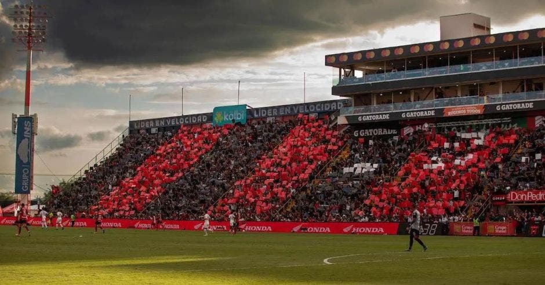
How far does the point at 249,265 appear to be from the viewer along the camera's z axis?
29156mm

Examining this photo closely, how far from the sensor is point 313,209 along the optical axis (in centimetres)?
7381

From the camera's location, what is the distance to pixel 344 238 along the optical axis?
54.1 m

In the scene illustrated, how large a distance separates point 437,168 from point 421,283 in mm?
48957

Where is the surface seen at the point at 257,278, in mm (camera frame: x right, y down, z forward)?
(-461, 4261, 23750)

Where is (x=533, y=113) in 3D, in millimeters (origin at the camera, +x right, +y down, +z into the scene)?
(24782, -2729, 72375)

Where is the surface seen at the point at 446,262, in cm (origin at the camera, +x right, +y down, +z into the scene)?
(688, 474, 3014)

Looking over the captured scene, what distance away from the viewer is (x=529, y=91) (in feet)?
239

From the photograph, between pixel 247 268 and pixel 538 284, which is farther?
pixel 247 268

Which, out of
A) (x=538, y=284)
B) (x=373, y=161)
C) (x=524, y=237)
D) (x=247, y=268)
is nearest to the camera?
(x=538, y=284)

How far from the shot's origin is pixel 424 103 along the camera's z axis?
78125 millimetres

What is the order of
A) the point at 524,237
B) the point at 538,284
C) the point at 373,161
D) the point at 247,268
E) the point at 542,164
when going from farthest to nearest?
the point at 373,161 > the point at 542,164 > the point at 524,237 > the point at 247,268 > the point at 538,284

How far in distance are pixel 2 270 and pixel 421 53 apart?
5922 centimetres

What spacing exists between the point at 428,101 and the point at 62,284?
60.8 metres

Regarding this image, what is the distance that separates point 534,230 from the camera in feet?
182

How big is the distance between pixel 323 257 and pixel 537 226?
2773 centimetres

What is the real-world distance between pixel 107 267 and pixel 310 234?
117 feet

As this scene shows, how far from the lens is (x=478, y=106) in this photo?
73.9 m

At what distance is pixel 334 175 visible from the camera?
7794 centimetres

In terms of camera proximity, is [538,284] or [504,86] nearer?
[538,284]

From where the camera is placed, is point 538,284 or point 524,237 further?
point 524,237

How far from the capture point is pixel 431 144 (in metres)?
74.8

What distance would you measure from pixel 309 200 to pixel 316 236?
59.2 feet
